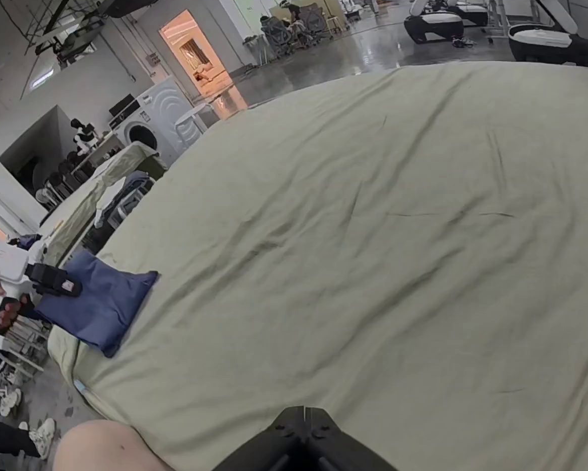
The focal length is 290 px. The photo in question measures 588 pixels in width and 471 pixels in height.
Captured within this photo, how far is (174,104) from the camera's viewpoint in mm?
2582

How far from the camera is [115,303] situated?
466 millimetres

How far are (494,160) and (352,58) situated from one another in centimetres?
405.2

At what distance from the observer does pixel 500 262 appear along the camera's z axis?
24.9 cm

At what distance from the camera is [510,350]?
0.610ft

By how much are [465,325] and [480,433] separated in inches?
3.87

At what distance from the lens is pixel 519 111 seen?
1.412ft

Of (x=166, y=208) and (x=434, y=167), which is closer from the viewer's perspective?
(x=434, y=167)

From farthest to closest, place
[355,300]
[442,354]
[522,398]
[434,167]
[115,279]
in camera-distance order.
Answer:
1. [115,279]
2. [434,167]
3. [355,300]
4. [442,354]
5. [522,398]

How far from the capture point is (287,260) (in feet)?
1.260

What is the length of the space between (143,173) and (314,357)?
146.2 cm

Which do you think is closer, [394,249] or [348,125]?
[394,249]

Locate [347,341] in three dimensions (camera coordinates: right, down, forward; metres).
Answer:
(0.053, 0.102, 0.263)

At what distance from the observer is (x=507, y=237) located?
0.265m

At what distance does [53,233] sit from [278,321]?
173.0cm

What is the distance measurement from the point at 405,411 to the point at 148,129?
2946 millimetres

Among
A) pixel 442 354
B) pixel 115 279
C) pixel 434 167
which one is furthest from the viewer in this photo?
pixel 115 279

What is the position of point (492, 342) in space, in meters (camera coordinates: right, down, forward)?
(0.176, 0.086, 0.199)

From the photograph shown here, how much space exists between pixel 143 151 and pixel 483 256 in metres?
2.174

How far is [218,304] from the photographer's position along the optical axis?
0.383 m

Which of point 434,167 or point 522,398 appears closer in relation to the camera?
point 522,398

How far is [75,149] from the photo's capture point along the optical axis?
5351mm

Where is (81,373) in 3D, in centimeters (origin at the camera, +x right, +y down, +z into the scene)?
(-44.0, 25.4, 42.8)
